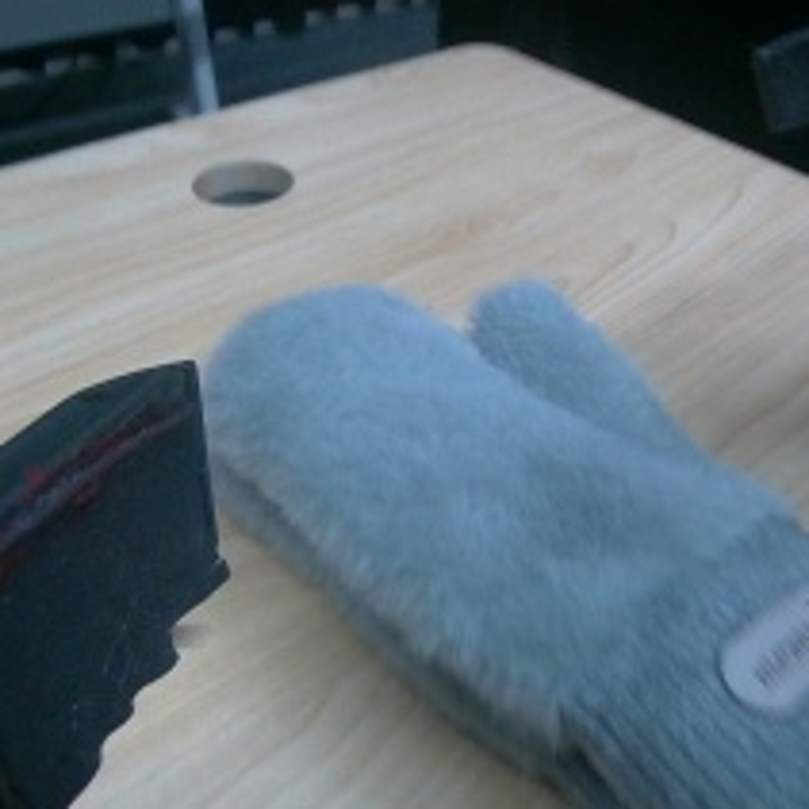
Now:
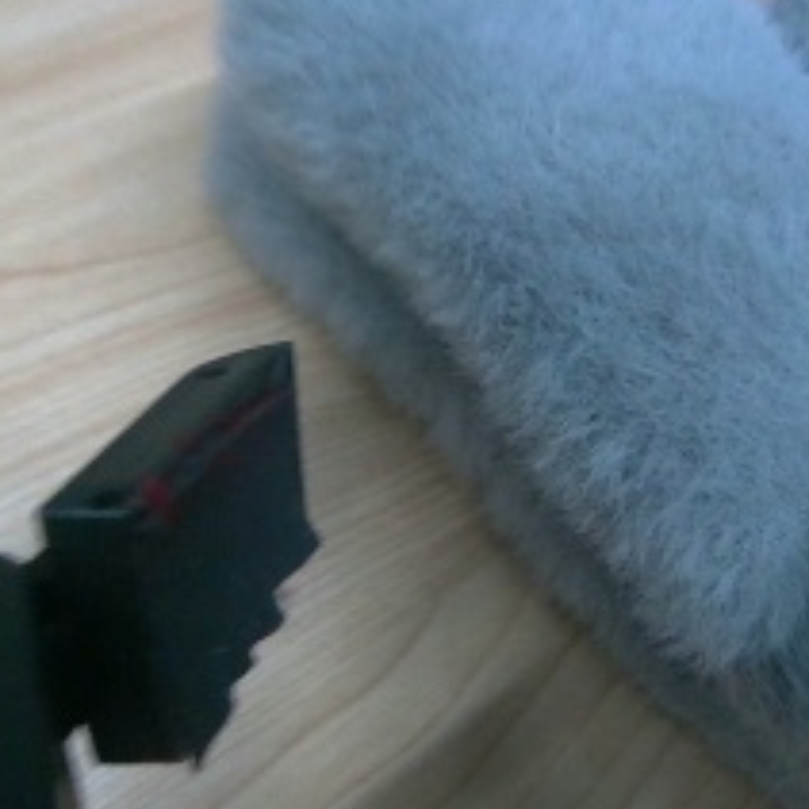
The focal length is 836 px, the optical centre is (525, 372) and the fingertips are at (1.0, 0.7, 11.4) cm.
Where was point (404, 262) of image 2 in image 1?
[276, 497]
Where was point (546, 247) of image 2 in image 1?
[327, 476]
